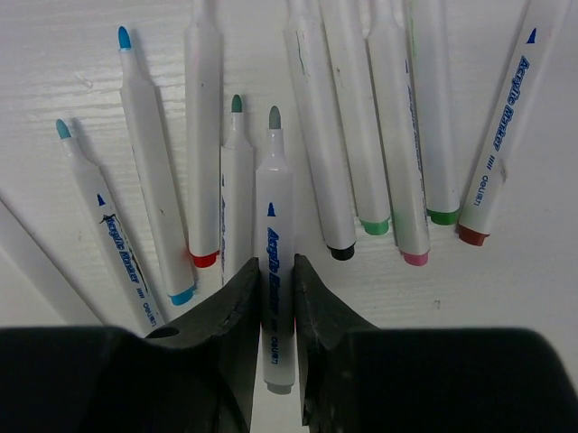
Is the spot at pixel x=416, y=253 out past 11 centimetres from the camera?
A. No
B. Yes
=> B
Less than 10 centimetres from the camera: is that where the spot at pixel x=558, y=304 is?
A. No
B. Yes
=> A
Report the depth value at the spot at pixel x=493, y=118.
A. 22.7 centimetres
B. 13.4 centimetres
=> B
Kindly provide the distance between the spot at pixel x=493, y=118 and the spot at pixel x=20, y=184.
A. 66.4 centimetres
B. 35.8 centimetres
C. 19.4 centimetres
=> C
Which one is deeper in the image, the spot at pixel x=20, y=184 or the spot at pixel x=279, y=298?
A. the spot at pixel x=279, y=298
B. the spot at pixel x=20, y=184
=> B
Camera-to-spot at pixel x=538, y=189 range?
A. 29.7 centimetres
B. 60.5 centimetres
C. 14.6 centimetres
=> C
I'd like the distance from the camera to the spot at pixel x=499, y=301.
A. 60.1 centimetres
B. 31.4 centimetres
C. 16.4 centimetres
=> C
